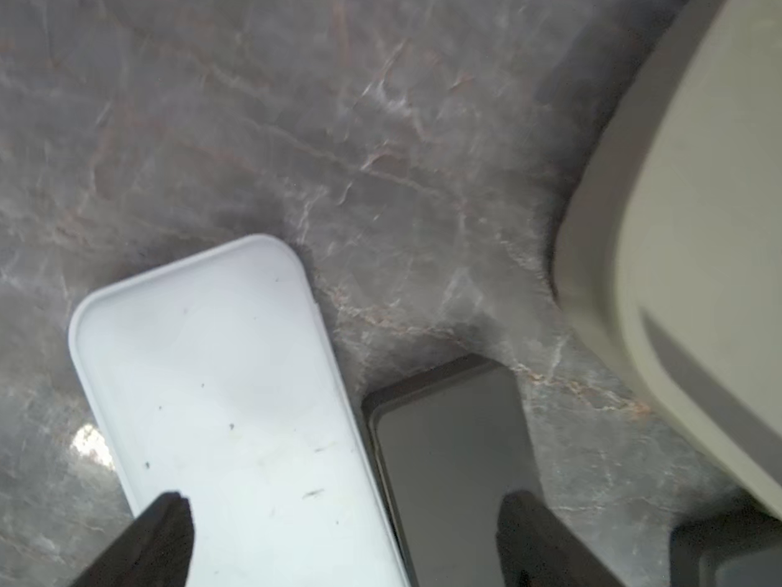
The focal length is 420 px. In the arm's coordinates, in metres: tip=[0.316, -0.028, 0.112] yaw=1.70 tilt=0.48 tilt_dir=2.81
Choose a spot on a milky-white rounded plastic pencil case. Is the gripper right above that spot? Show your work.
Milky-white rounded plastic pencil case: pixel (240, 413)
Where the gripper would land: (295, 403)
Gap right in the image: about -0.021 m
Gap up in the image: about -0.002 m
Image right, in the arm's axes = (cos(yaw), sin(yaw)) = (cos(1.70), sin(1.70)) = (-0.129, 0.992)
Image up, in the arm's axes = (-sin(yaw), cos(yaw)) = (-0.992, -0.129)
Move = gap right * image right + gap up * image up = -0.021 * (-0.129, 0.992) + (-0.002) * (-0.992, -0.129) = (0.005, -0.021) m
Target = tip + move = (0.316, -0.028) + (0.005, -0.021) = (0.321, -0.049) m
Distance to move = sqrt(0.005^2 + (-0.021)^2) = 0.022 m
Lined up (within 0.02 m)? 0.022 >= 0.02, so no
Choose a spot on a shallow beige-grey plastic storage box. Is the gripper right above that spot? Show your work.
Shallow beige-grey plastic storage box: pixel (770, 232)
Where the gripper would land: (295, 403)
Gap right in the image: about 0.279 m
Gap up in the image: about 0.068 m
Image right, in the arm's axes = (cos(yaw), sin(yaw)) = (cos(1.70), sin(1.70)) = (-0.129, 0.992)
Image up, in the arm's axes = (-sin(yaw), cos(yaw)) = (-0.992, -0.129)
Move = gap right * image right + gap up * image up = 0.279 * (-0.129, 0.992) + 0.068 * (-0.992, -0.129) = (-0.103, 0.268) m
Target = tip + move = (0.316, -0.028) + (-0.103, 0.268) = (0.213, 0.240) m
Distance to move = sqrt((-0.103)^2 + 0.268^2) = 0.287 m
Lined up (within 0.02 m)? 0.287 >= 0.02, so no
